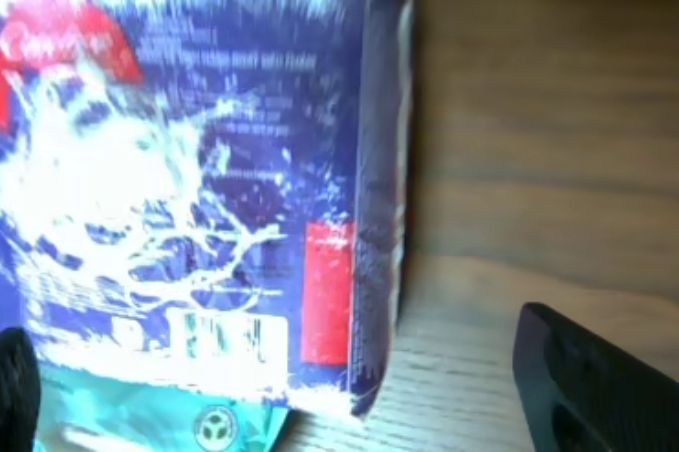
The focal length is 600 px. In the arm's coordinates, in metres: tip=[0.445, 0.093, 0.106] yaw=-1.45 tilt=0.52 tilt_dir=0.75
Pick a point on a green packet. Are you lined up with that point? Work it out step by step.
Green packet: at (125, 434)
Going straight down, the gripper lands at: (341, 281)
Offset right in the image ~ -0.076 m
Offset up in the image ~ -0.061 m
Image right, in the arm's axes = (cos(yaw), sin(yaw)) = (cos(-1.45), sin(-1.45)) = (0.121, -0.993)
Image up, in the arm's axes = (-sin(yaw), cos(yaw)) = (0.993, 0.121)
Move = offset right * image right + offset up * image up = -0.076 * (0.121, -0.993) + (-0.061) * (0.993, 0.121) = (-0.070, 0.068) m
Goal = tip + move = (0.445, 0.093) + (-0.070, 0.068) = (0.375, 0.161) m
Length of the move = sqrt((-0.070)**2 + 0.068**2) = 0.098 m
Lined up (within 0.02 m)? 0.098 >= 0.02, so no
